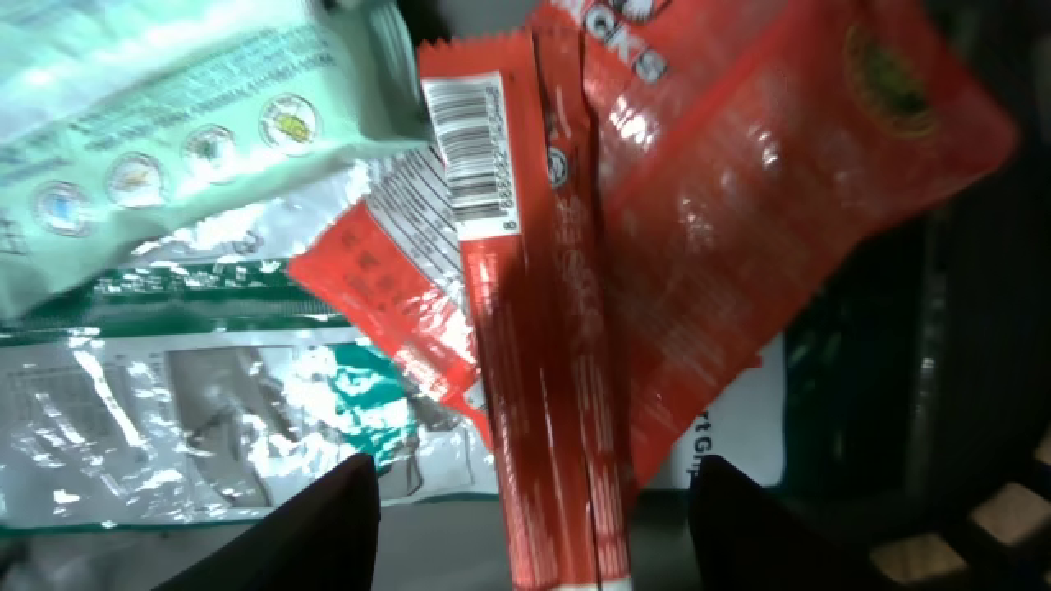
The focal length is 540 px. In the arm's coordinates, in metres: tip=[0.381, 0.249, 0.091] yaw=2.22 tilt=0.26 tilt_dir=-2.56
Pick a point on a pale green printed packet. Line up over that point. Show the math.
Pale green printed packet: pixel (293, 104)
Where the gripper would land: (523, 429)
Gap right in the picture ≈ -0.051 m
Gap up in the picture ≈ 0.070 m
Picture right, in the arm's axes = (cos(yaw), sin(yaw)) = (cos(2.22), sin(2.22)) = (-0.605, 0.797)
Picture up, in the arm's axes = (-sin(yaw), cos(yaw)) = (-0.797, -0.605)
Move = gap right × picture right + gap up × picture up = -0.051 × (-0.605, 0.797) + 0.070 × (-0.797, -0.605) = (-0.025, -0.083) m
Goal = tip + move = (0.381, 0.249) + (-0.025, -0.083) = (0.356, 0.166) m
Length of the move = √((-0.025)² + (-0.083)²) = 0.087 m
Already lined up (within 0.02 m)? 0.087 ≥ 0.02, so no
